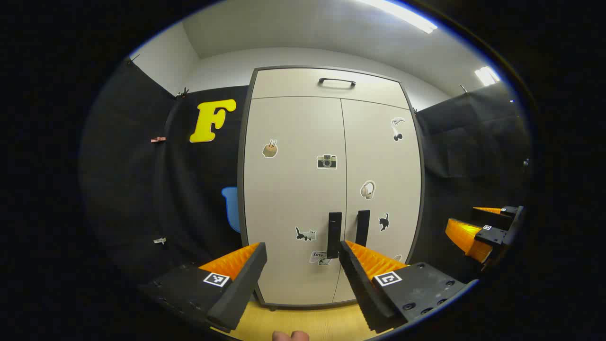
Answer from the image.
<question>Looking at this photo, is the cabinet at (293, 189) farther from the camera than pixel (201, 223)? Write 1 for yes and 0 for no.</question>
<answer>0</answer>
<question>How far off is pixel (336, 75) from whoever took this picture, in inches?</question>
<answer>15.1 inches</answer>
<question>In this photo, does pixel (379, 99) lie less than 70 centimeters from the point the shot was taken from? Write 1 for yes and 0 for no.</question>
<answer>1</answer>
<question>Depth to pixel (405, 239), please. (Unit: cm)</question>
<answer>35.3 centimeters</answer>
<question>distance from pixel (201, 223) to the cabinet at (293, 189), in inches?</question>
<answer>27.3 inches</answer>
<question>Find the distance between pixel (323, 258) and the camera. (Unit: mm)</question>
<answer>345 millimeters</answer>
